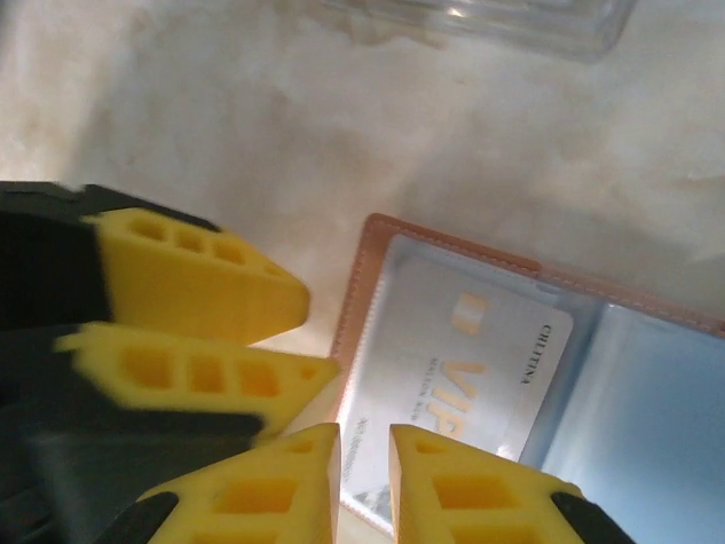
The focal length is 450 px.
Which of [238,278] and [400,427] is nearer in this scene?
[400,427]

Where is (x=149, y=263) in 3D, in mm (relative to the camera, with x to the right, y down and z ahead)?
(-56, -2, 119)

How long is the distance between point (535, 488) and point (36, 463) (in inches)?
3.14

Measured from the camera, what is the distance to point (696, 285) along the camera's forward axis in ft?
0.37

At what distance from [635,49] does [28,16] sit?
0.34 metres

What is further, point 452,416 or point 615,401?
point 452,416

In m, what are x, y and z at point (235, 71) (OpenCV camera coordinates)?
(-0.055, -0.086, 0.193)

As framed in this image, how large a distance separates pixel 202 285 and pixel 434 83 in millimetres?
97

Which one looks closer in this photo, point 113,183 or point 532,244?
point 532,244

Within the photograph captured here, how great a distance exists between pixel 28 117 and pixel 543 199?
12.54 inches

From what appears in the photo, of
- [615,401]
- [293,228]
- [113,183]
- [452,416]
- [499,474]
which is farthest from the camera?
[113,183]

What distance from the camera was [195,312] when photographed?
0.433ft

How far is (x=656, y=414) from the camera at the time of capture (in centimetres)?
10.9

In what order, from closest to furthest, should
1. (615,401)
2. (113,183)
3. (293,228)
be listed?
(615,401)
(293,228)
(113,183)

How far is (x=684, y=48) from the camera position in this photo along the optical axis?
0.11 metres

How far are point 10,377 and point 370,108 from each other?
0.425 ft

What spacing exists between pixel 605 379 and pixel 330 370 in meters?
0.07

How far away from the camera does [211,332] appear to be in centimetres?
13.8

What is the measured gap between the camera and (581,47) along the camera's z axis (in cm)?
12.5

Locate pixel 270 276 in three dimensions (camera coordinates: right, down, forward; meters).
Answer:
(-0.028, 0.001, 0.136)

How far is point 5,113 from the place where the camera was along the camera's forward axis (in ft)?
0.99

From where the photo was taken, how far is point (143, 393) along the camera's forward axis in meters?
0.08

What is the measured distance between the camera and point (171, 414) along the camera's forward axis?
0.08 metres
